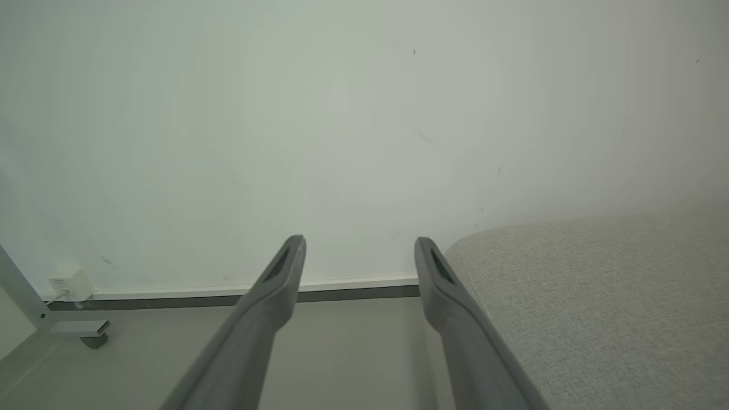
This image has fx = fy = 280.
Taking 250 millimetres as the threshold, is pixel (437, 151) beyond it from the camera? Write 1 for yes and 0 for no. -> 1
depth of pixel (179, 192) -> approx. 658 millimetres
pixel (620, 353) further from lens than pixel (473, 247)
Write 1 for yes and 0 for no. -> 0
Give me the depth of pixel (67, 361). -> approx. 689 millimetres
What is the distance between the camera and pixel (370, 355)? -> approx. 639 millimetres
distance from pixel (179, 192) to pixel (370, 355)? -> approx. 593 millimetres
So how far away from us is pixel (633, 29) in this picture? -> approx. 464 millimetres
